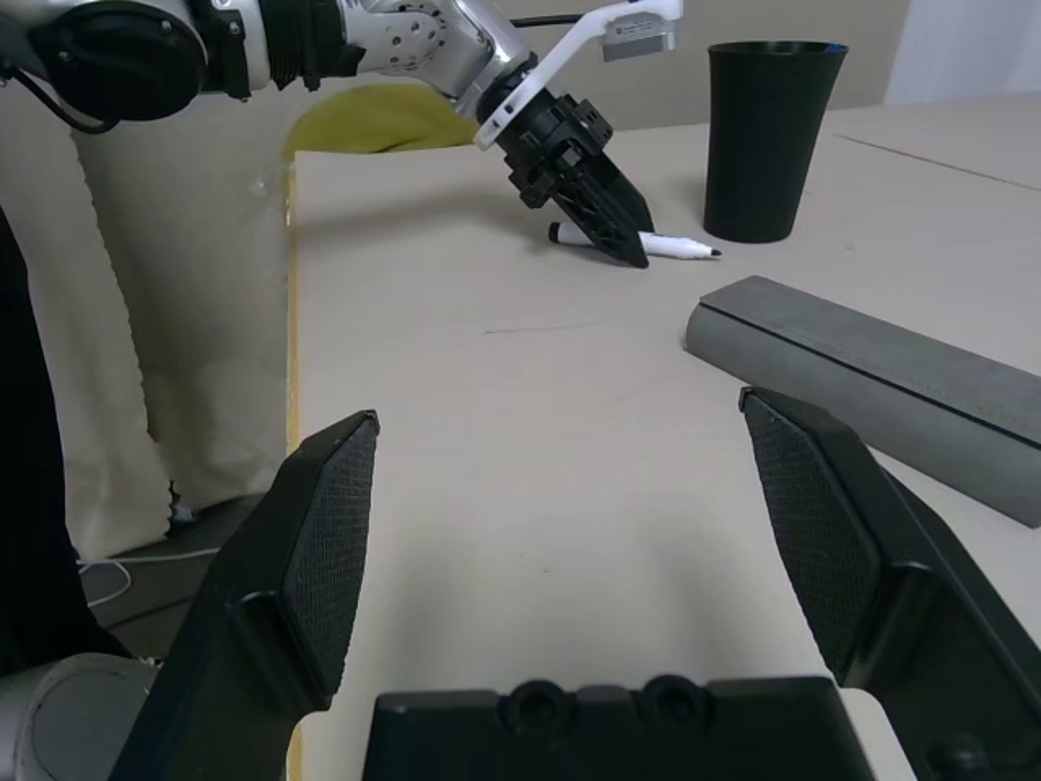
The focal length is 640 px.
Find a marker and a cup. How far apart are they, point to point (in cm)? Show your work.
Marker: at (561, 231), depth ≈ 42.4 cm
Cup: at (771, 85), depth ≈ 35.7 cm
Offset across the image ≈ 13.2 cm
Depth offset = 42.4 - 35.7 = 6.7 cm
Straight-line distance = √(offset across the image² + depth offset²) = √(13.2² + 6.7²) = 14.8 cm
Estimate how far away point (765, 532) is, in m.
0.214
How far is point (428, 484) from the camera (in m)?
0.227
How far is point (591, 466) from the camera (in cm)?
24.0
